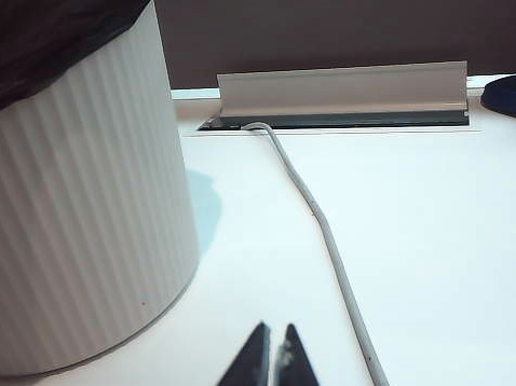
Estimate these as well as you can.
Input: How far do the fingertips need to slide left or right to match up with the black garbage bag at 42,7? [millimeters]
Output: Left by 130 millimeters.
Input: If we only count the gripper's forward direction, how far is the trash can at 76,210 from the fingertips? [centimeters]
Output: 16.1 centimeters.
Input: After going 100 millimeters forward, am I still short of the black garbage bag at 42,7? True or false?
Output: True.
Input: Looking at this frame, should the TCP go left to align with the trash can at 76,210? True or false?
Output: True.
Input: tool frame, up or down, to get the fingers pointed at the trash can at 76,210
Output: Down.
